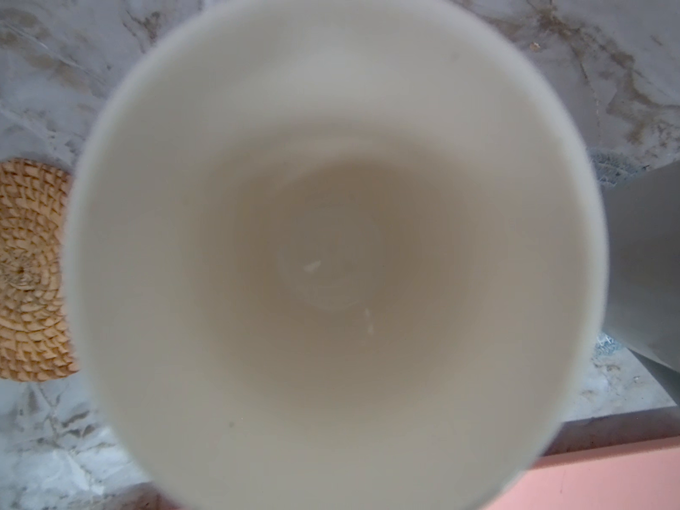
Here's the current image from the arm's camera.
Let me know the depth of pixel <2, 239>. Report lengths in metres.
Roughly 0.146 metres.
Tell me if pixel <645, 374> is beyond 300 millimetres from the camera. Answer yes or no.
No.
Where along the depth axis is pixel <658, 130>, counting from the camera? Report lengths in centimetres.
Roughly 16.2 centimetres.
